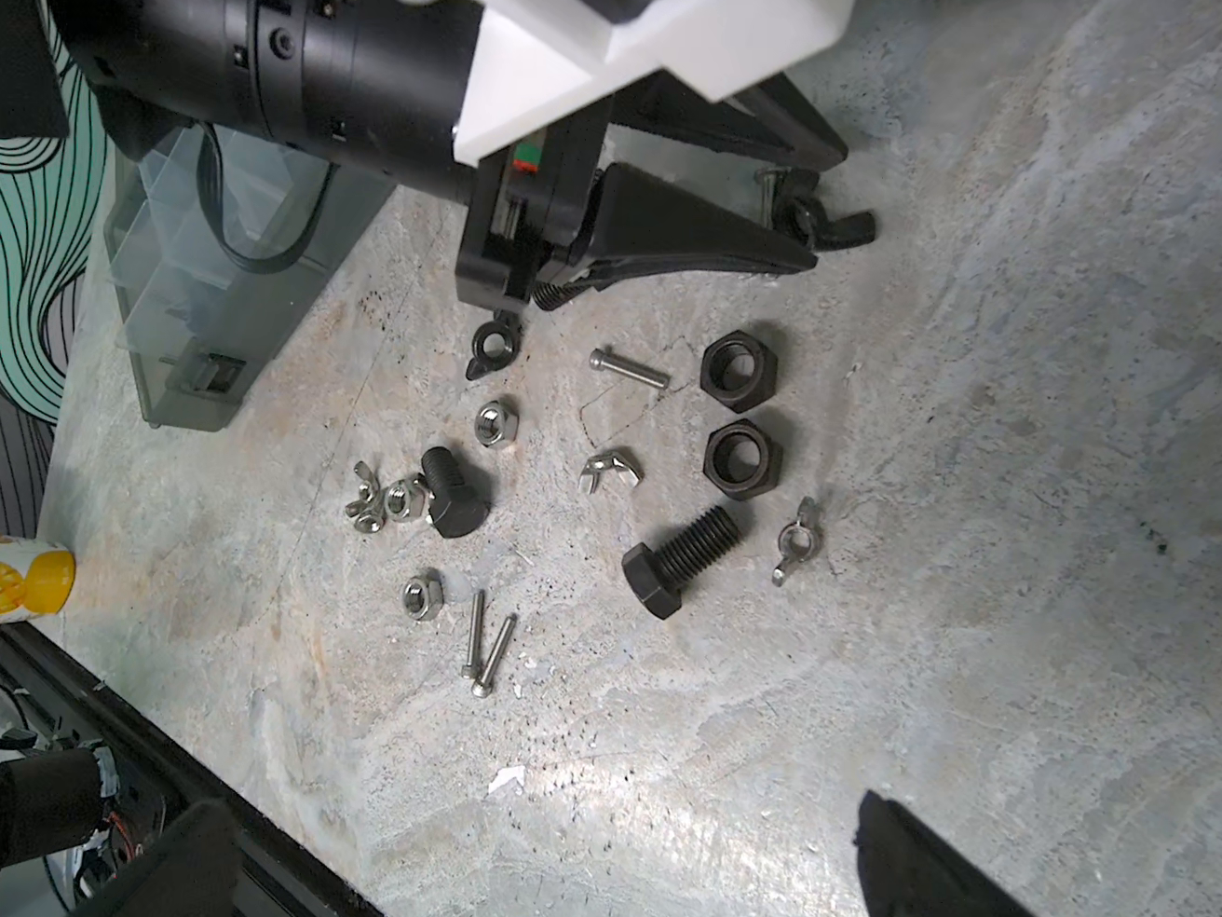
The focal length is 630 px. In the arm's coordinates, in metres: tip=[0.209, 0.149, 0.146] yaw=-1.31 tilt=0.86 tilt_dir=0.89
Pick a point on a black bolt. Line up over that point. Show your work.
Black bolt: pixel (666, 567)
Going straight down, the gripper lands at: (773, 720)
Offset right in the image ~ -0.029 m
Offset up in the image ~ 0.047 m
Image right, in the arm's axes = (cos(yaw), sin(yaw)) = (cos(-1.31), sin(-1.31)) = (0.258, -0.966)
Image up, in the arm's axes = (-sin(yaw), cos(yaw)) = (0.966, 0.258)
Move = offset right * image right + offset up * image up = -0.029 * (0.258, -0.966) + 0.047 * (0.966, 0.258) = (0.038, 0.040) m
Goal = tip + move = (0.209, 0.149) + (0.038, 0.040) = (0.247, 0.189) m
Length of the move = sqrt(0.038**2 + 0.040**2) = 0.055 m
Lined up already (within 0.02 m)? 0.055 >= 0.02, so no
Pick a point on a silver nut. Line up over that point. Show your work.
Silver nut: pixel (498, 423)
Going straight down, the gripper lands at: (773, 720)
Offset right in the image ~ -0.115 m
Offset up in the image ~ 0.113 m
Image right, in the arm's axes = (cos(yaw), sin(yaw)) = (cos(-1.31), sin(-1.31)) = (0.258, -0.966)
Image up, in the arm's axes = (-sin(yaw), cos(yaw)) = (0.966, 0.258)
Move = offset right * image right + offset up * image up = -0.115 * (0.258, -0.966) + 0.113 * (0.966, 0.258) = (0.079, 0.140) m
Goal = tip + move = (0.209, 0.149) + (0.079, 0.140) = (0.288, 0.289) m
Length of the move = sqrt(0.079**2 + 0.140**2) = 0.161 m
Lined up already (within 0.02 m)? 0.161 >= 0.02, so no
